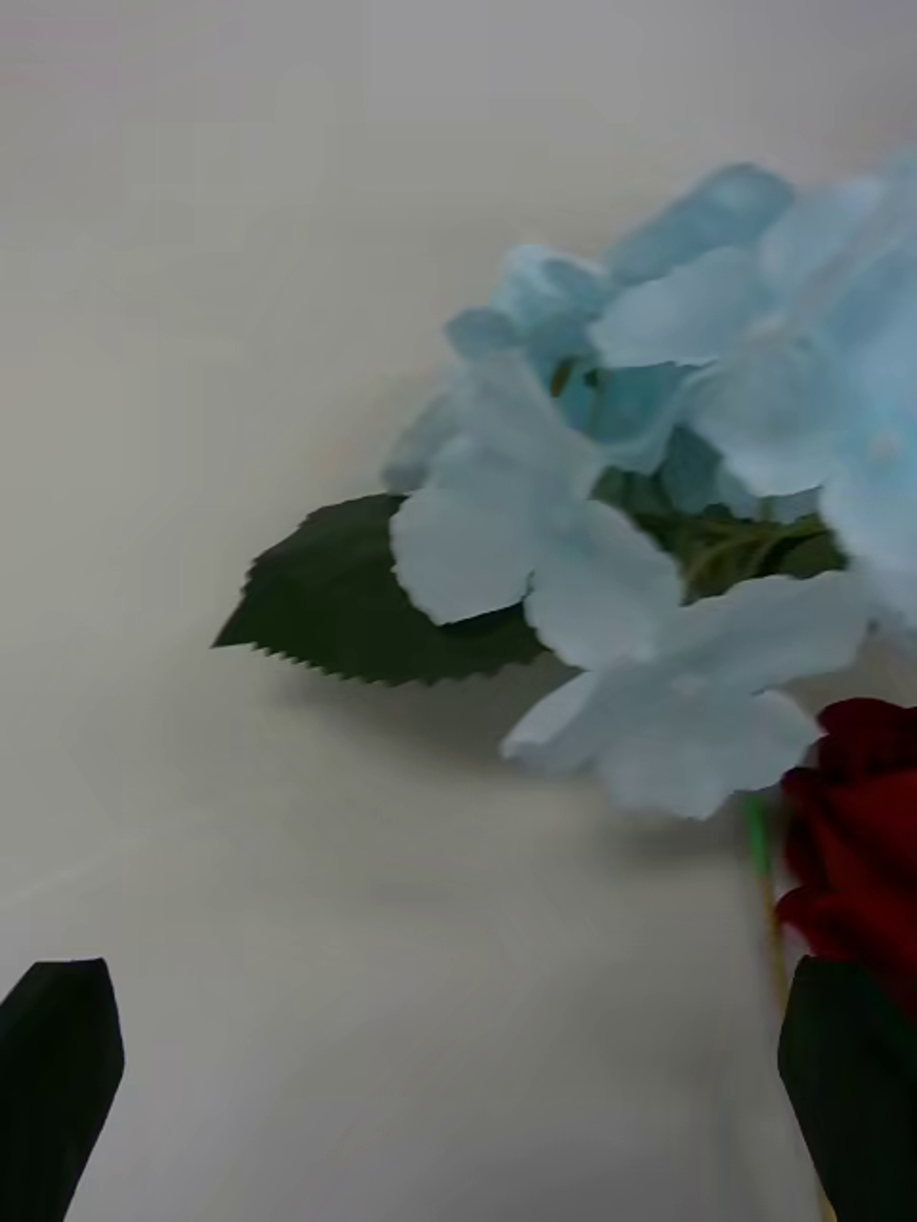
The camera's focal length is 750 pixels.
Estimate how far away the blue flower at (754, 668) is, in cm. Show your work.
Physical size ≈ 5.7 cm
Edges: (602, 783), (858, 590)
Apparent size = √((858 − 602)² + (783 − 590)²) = 321 px
Depth = focal length × physical size / apparent size = 750 × 5.7 / 321 = 13.3 cm
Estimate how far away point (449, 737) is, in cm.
20.2
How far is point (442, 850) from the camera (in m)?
0.20
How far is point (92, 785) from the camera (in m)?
0.19
